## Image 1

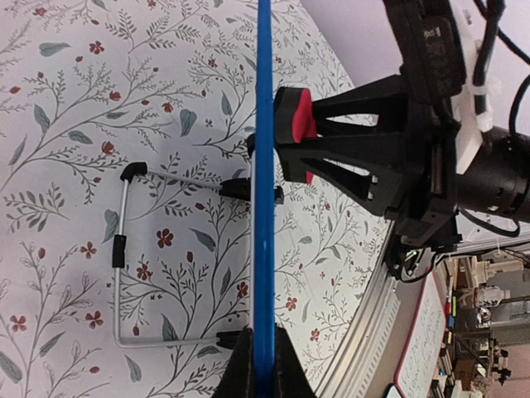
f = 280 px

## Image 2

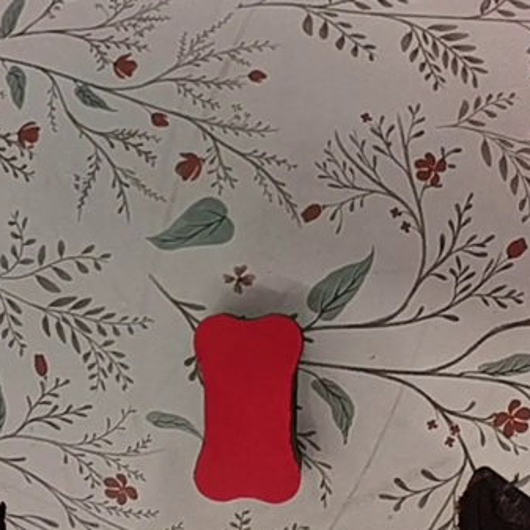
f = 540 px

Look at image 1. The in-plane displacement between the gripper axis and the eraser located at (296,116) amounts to 0.7 in to the right and 2.4 in up.
